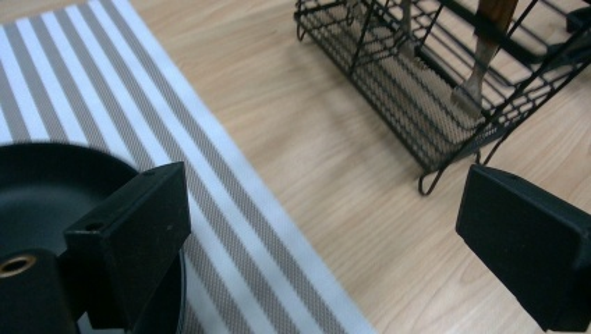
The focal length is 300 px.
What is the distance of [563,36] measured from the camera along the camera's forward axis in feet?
1.201

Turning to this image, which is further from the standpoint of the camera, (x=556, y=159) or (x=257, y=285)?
(x=556, y=159)

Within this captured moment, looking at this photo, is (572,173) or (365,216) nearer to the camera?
(365,216)

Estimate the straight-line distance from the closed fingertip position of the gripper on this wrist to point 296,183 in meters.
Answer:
0.118

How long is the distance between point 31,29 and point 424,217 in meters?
0.404

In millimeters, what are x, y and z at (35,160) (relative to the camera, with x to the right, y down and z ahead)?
(-178, -5, 206)

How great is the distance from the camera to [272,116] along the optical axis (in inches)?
10.35

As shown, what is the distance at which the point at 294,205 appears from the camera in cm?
22.2

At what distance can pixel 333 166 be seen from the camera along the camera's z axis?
9.48 inches

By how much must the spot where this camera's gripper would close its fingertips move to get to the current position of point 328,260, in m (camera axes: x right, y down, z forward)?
(0.012, 0.056, 0.090)

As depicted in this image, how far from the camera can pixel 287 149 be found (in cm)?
24.6

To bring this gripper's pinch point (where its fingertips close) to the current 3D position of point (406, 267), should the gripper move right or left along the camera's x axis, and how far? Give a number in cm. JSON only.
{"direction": "right", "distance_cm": 6.5}

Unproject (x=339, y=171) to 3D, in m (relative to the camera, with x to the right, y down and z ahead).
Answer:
(0.034, 0.004, 0.239)

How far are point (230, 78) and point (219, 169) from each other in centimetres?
9.8

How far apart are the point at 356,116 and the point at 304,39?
0.110 metres

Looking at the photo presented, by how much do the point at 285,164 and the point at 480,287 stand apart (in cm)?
16.0

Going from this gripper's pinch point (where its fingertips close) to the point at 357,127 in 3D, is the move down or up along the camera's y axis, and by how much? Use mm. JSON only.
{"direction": "up", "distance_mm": 42}

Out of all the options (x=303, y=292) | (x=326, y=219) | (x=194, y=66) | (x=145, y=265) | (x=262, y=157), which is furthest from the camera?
(x=194, y=66)

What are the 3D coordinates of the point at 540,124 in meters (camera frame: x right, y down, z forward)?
(0.226, -0.040, 0.277)

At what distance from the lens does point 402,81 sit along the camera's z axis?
0.971 ft

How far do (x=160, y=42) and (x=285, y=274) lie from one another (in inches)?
10.08

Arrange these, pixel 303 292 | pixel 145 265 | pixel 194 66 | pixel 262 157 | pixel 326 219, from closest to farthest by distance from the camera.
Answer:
pixel 145 265 < pixel 303 292 < pixel 326 219 < pixel 262 157 < pixel 194 66

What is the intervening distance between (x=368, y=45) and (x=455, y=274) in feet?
0.762

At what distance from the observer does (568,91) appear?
0.304 metres

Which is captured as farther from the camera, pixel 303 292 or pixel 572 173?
pixel 572 173

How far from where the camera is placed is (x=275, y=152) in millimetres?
244

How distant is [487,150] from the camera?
258 millimetres
